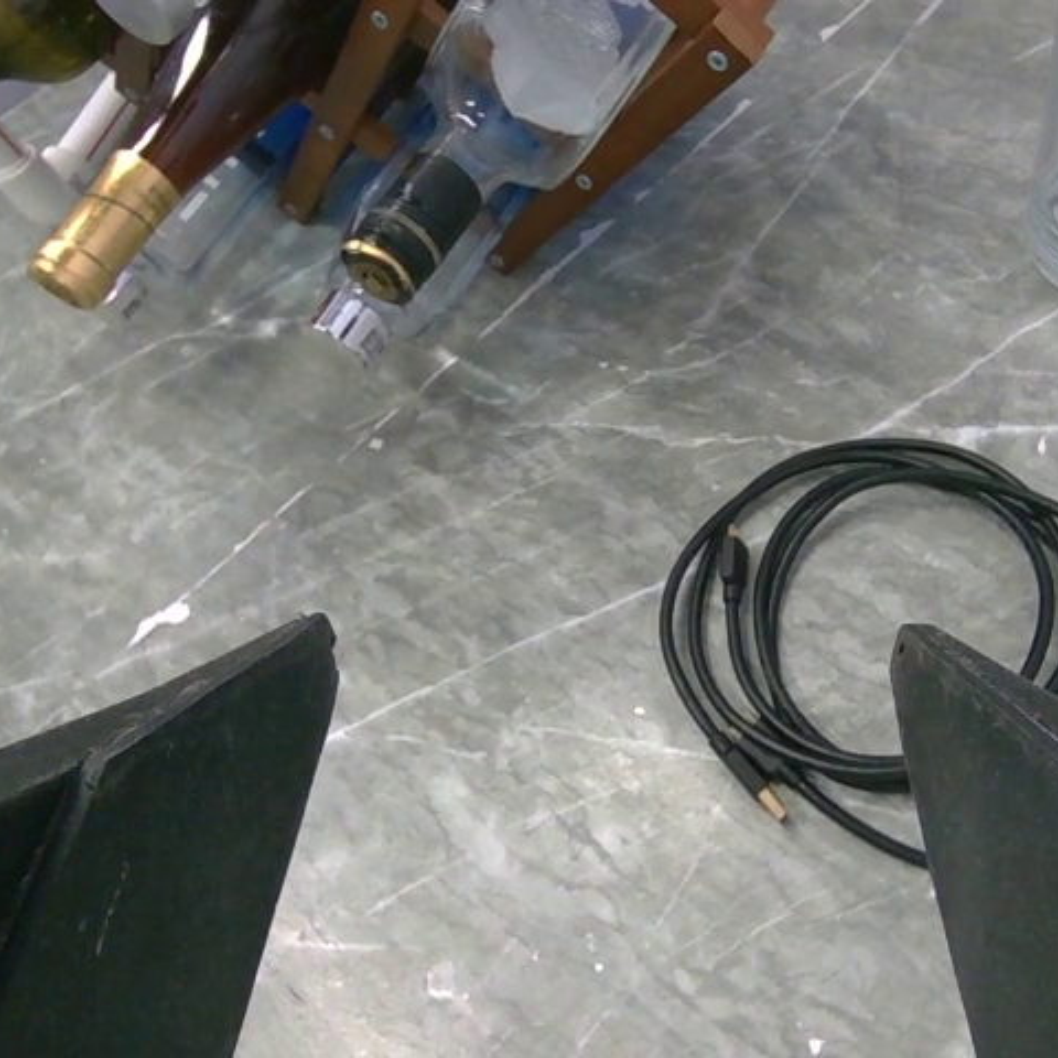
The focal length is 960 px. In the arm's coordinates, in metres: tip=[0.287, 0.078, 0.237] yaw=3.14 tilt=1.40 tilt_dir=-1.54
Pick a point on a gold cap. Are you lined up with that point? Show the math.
Gold cap: at (131, 197)
Where the gripper would land, going straight down: (768, 887)
Gap right in the image ~ -0.228 m
Gap up in the image ~ 0.251 m
Image right, in the arm's axes = (cos(yaw), sin(yaw)) = (cos(3.14), sin(3.14)) = (-1.000, 0.002)
Image up, in the arm's axes = (-sin(yaw), cos(yaw)) = (-0.002, -1.000)
Move = gap right * image right + gap up * image up = -0.228 * (-1.000, 0.002) + 0.251 * (-0.002, -1.000) = (0.227, -0.251) m
New position = tip + move = (0.287, 0.078) + (0.227, -0.251) = (0.514, -0.173) m
Distance to move = sqrt(0.227**2 + (-0.251)**2) = 0.338 m
Lined up (within 0.02 m)? 0.338 >= 0.02, so no
